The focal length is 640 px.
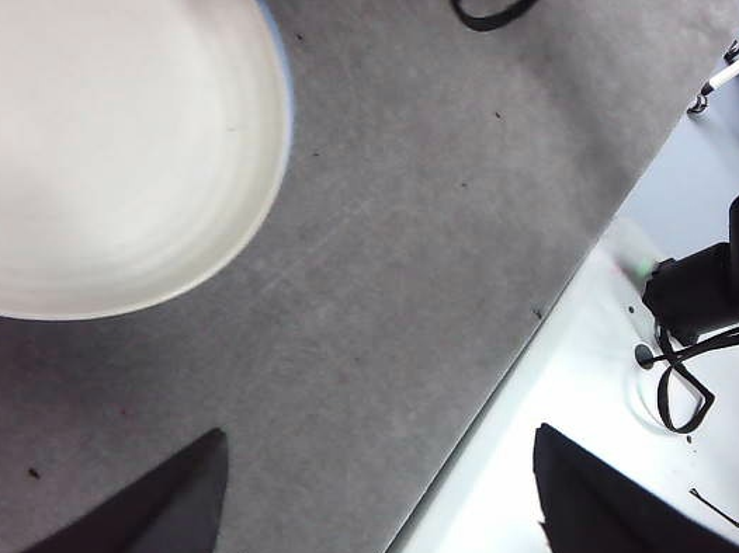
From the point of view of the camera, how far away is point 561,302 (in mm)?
462

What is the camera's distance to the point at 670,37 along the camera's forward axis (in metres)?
0.671

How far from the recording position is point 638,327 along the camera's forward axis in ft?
1.613

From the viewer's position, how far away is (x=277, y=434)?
328mm

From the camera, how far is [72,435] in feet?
0.929

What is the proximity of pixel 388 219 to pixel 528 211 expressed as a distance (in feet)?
0.419

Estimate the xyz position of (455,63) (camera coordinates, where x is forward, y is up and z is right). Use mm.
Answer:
(492, 163, 66)

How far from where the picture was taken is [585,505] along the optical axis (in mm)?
93

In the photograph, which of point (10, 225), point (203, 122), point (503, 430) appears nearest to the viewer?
point (10, 225)

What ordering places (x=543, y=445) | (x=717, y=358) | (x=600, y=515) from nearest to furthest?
(x=600, y=515), (x=543, y=445), (x=717, y=358)

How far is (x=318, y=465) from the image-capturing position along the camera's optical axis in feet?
1.092

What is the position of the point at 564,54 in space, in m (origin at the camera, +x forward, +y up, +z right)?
(0.567, 0.197, 0.172)

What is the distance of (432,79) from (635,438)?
299 mm

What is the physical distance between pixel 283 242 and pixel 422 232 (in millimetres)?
100

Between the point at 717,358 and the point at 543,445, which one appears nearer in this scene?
the point at 543,445

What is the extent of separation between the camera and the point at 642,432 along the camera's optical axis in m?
0.457

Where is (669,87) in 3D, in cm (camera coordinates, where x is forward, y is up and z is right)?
(63.9, 18.9, 29.9)

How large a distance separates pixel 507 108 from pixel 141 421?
1.179 feet

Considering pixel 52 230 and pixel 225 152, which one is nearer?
pixel 52 230

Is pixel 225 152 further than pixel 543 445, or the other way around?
pixel 225 152

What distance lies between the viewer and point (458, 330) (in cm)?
40.7

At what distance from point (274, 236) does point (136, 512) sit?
28.3 centimetres
